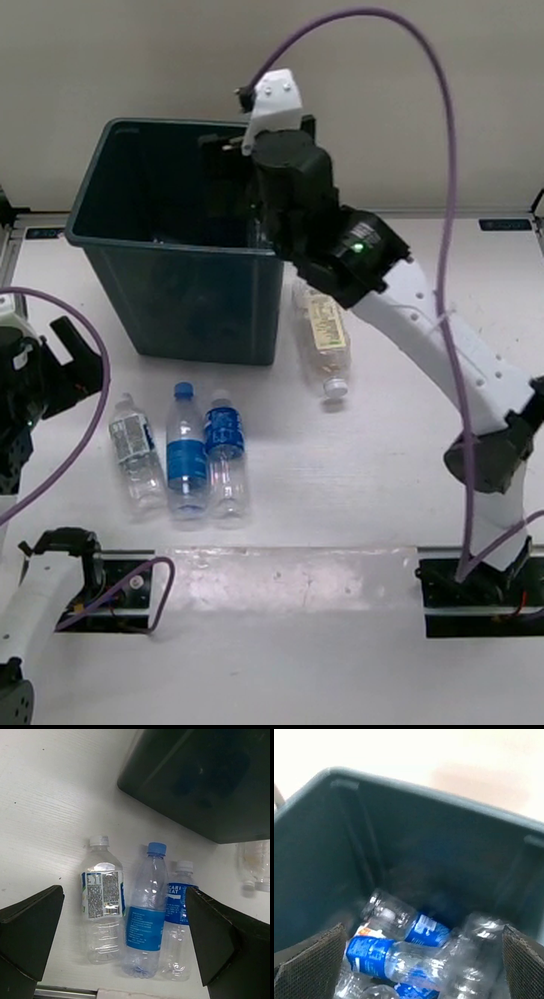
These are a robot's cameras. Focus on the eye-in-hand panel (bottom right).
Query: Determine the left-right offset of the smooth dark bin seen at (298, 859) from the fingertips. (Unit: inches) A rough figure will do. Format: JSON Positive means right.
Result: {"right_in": -7}
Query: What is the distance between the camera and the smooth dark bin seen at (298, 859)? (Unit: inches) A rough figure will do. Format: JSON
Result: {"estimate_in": 14}
